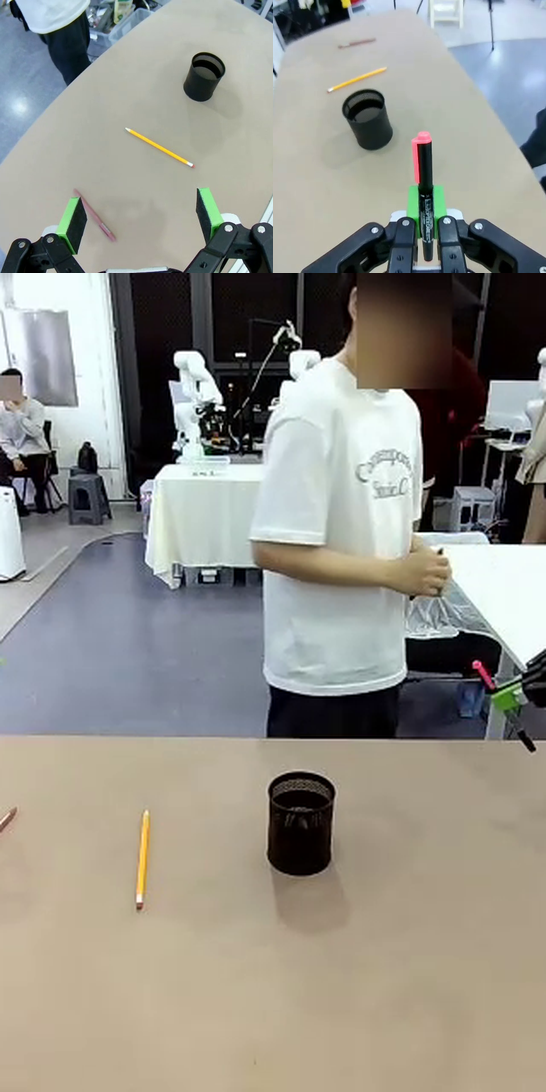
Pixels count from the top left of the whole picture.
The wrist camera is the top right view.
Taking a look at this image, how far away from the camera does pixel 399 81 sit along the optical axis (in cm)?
54.9

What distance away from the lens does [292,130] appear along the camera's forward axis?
49.3 centimetres

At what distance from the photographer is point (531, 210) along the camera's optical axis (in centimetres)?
33.2

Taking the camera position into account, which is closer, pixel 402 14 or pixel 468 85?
pixel 468 85

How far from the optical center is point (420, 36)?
26.62 inches

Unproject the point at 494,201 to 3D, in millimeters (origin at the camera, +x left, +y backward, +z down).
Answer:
(-158, -354, 121)

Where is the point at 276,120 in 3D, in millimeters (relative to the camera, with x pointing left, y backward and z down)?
(391, -520, -50)

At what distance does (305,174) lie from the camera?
41.8 cm

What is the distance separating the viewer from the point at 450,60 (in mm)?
587

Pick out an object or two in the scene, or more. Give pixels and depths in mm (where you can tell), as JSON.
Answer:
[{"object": "reddish-brown pen", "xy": [356, 42], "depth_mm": 684}, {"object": "black mesh pen holder", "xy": [367, 119]}, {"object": "yellow pen", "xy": [358, 78], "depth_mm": 565}]

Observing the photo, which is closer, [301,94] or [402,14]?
[301,94]

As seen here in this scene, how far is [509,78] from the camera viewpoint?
189.2 centimetres

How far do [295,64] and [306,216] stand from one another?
568 millimetres

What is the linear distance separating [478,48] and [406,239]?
2494 mm

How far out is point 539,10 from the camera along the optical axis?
3045 millimetres

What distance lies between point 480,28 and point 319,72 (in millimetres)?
2544

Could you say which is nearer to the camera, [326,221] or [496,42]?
[326,221]

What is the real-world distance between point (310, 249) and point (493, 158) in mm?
412
